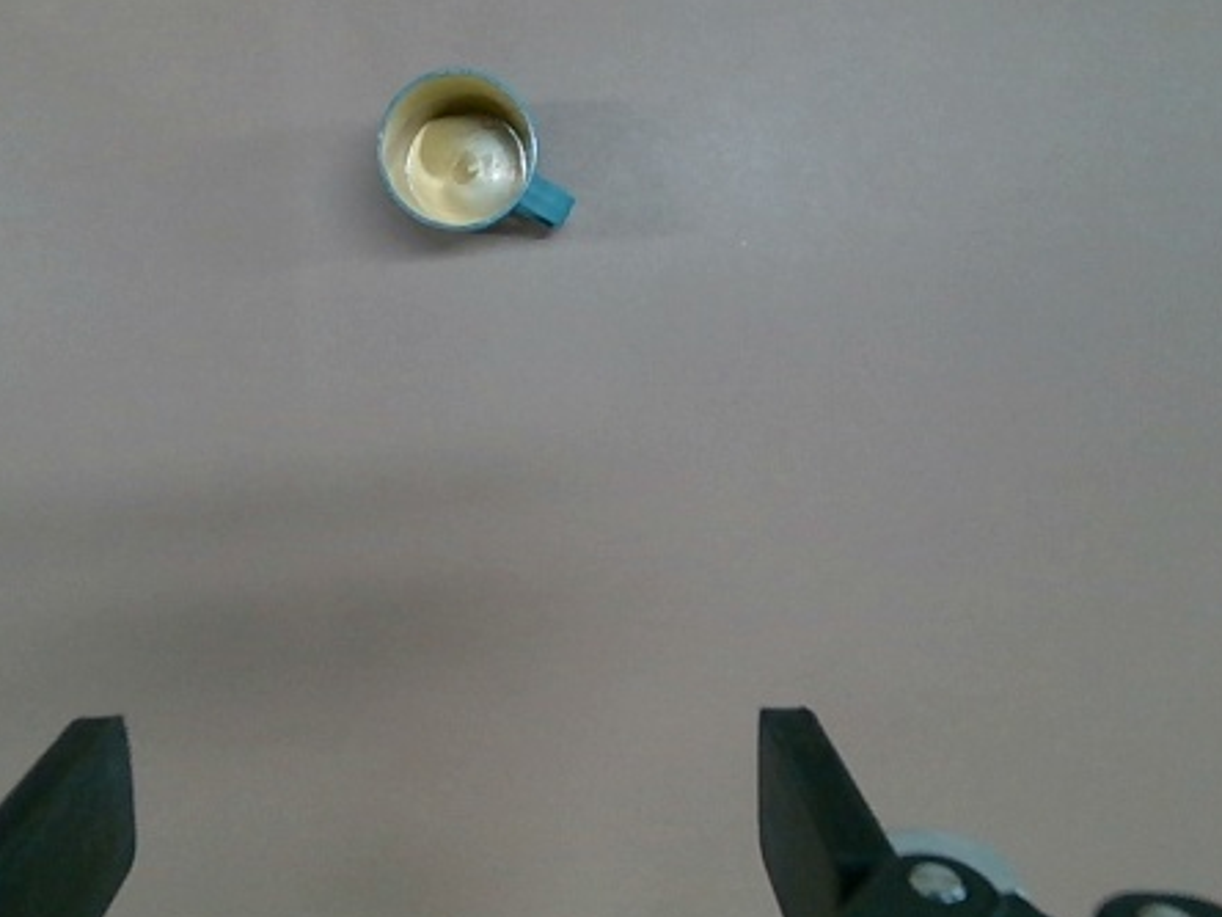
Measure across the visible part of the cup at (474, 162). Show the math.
Real span ≈ 9.2 cm
Endpoints: (472, 72), (477, 228)
Span in pixels = √((477 − 472)² + (228 − 72)²) = 156 px
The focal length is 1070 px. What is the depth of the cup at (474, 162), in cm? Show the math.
Distance from the camera = focal length × real span ÷ span in pixels = 1070 × 9.2 ÷ 156 = 63.1 cm
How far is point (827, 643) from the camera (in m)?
0.65
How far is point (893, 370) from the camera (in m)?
0.64
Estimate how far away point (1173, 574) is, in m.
0.64
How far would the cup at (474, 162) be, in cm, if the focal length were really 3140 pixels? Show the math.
Distance from the camera = focal length × real span ÷ span in pixels = 3140 × 9.2 ÷ 156 = 185.2 cm
